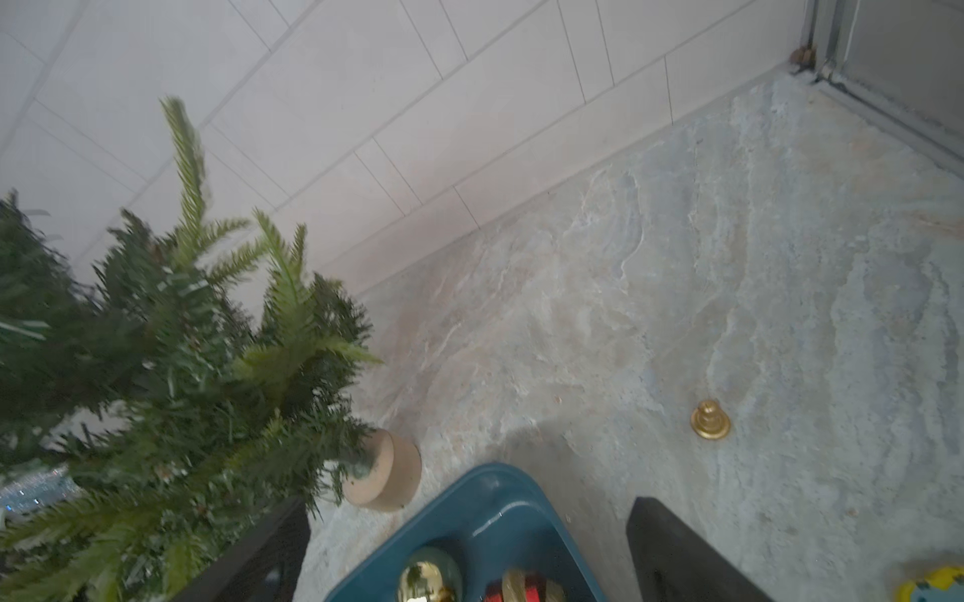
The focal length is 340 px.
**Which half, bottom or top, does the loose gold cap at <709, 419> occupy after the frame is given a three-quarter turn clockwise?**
top

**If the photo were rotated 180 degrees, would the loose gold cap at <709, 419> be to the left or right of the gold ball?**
left

